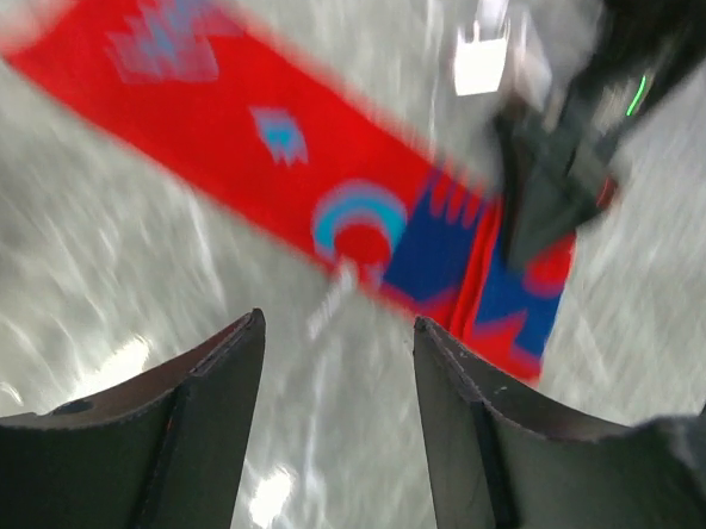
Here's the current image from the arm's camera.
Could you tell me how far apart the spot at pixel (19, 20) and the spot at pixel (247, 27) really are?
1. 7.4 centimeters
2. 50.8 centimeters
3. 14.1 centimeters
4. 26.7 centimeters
3. 14.1 centimeters
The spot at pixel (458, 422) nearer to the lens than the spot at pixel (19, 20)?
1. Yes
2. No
1. Yes
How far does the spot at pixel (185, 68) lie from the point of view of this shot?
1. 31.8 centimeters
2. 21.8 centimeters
1. 31.8 centimeters
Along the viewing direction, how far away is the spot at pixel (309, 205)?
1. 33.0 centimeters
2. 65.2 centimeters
1. 33.0 centimeters
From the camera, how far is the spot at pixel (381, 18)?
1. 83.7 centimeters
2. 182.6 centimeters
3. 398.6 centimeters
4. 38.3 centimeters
4. 38.3 centimeters
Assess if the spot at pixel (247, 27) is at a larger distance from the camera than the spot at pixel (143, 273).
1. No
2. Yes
2. Yes
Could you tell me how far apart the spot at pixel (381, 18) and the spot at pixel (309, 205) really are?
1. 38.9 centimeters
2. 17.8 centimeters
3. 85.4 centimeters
2. 17.8 centimeters
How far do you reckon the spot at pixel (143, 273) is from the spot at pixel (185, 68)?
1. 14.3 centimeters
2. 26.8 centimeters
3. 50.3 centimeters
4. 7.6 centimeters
1. 14.3 centimeters
